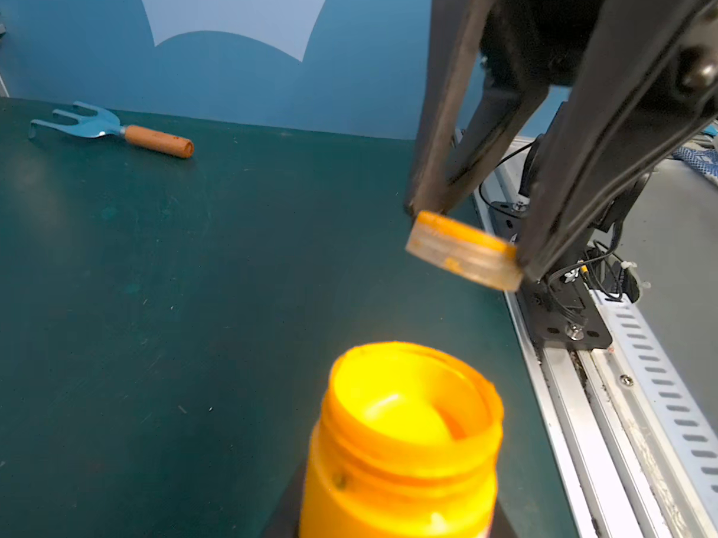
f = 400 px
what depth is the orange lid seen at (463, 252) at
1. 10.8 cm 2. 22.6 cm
1
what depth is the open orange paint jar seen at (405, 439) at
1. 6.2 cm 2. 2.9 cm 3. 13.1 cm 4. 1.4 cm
1
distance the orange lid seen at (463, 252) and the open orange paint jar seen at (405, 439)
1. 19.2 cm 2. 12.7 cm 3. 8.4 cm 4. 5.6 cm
4
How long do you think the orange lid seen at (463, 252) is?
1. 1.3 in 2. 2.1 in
1
